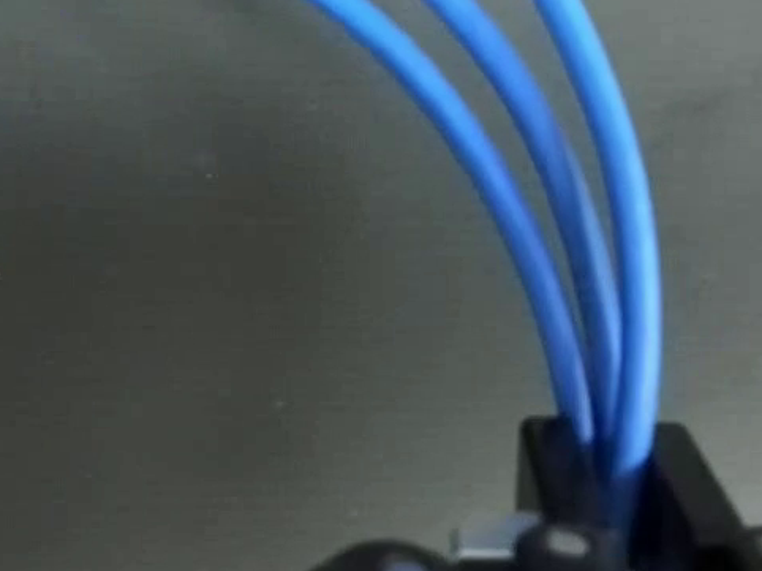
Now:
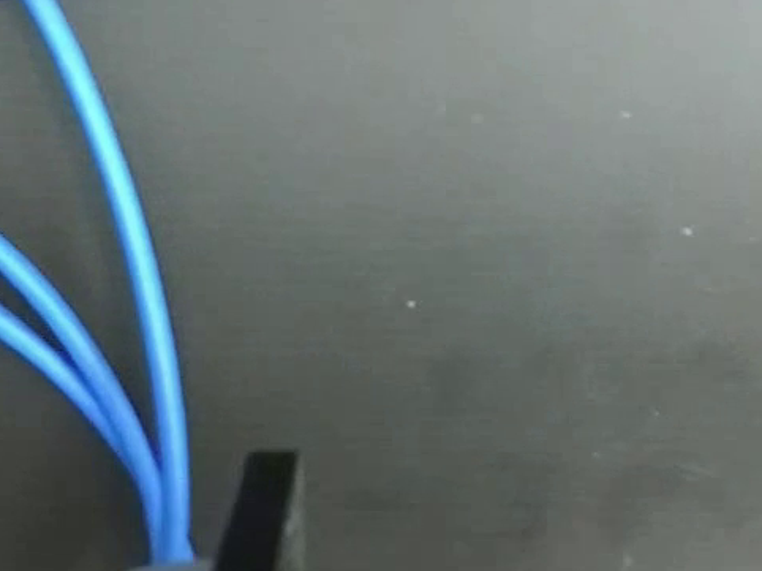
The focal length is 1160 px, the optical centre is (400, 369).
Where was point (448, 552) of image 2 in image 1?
out of view
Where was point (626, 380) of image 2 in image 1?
out of view
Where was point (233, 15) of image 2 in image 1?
out of view
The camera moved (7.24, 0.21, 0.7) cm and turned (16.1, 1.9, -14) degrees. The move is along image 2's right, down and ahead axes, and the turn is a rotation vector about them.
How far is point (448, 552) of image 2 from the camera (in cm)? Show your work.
In image 1: out of view, so can't triangulate
Depth by eye ≈ 28.0 cm
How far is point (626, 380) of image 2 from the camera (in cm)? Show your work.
In image 1: out of view, so can't triangulate
Depth by eye ≈ 27.3 cm
